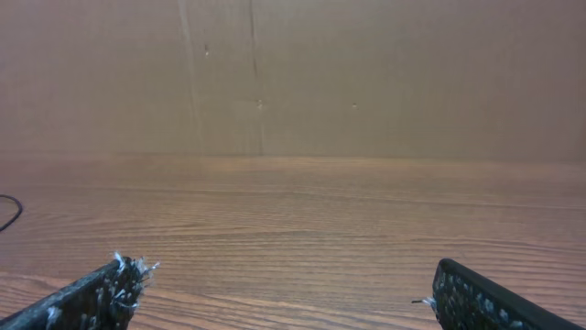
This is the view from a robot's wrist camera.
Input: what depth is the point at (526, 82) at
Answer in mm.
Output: 523 mm
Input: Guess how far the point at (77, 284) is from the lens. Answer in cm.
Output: 7.2 cm
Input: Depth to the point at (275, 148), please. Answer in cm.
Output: 65.2 cm
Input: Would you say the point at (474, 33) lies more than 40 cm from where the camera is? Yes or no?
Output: Yes
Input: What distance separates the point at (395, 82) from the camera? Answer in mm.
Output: 559 mm
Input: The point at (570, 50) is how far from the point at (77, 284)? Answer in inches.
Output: 27.8 in
